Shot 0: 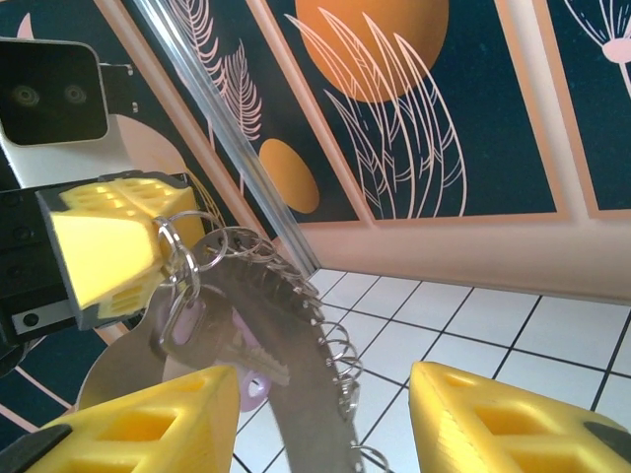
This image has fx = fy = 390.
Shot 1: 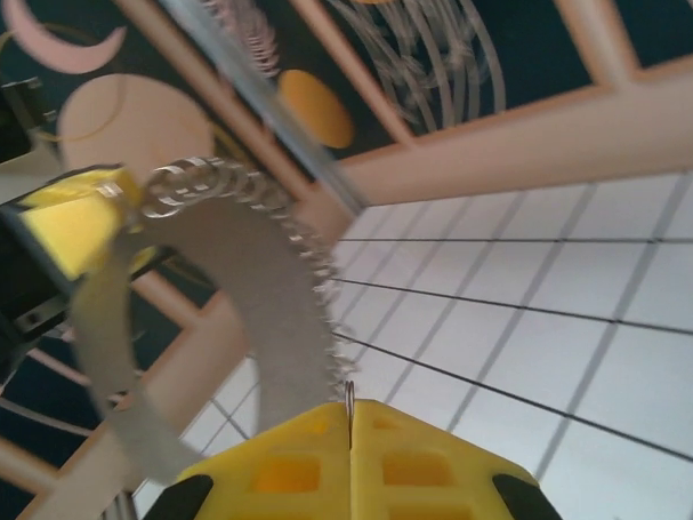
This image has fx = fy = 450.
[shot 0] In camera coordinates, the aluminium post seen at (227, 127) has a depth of 0.831 m.
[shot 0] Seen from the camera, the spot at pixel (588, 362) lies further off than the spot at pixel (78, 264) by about 0.284 m.
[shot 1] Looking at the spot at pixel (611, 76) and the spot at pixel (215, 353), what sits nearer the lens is the spot at pixel (611, 76).
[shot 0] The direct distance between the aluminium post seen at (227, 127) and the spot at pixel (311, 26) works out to 0.343 m.
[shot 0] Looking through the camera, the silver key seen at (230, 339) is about 0.123 m away.
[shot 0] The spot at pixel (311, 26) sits 0.547 m from the camera.
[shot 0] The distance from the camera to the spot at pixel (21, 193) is 0.166 m.
